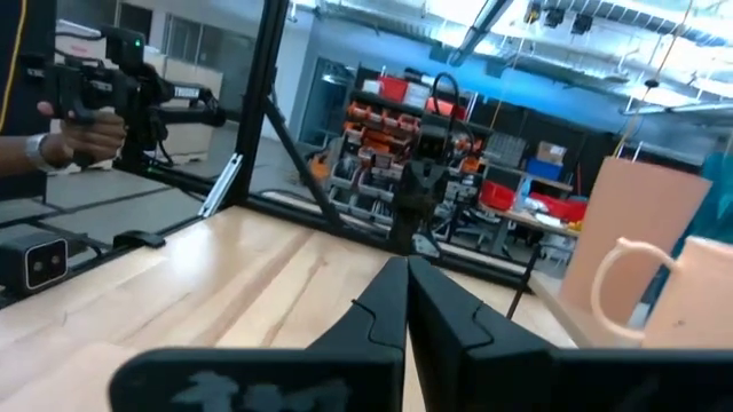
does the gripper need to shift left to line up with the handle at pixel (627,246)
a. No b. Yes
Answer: a.
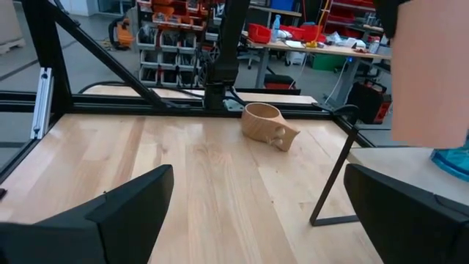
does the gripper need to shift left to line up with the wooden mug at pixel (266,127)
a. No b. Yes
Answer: a.
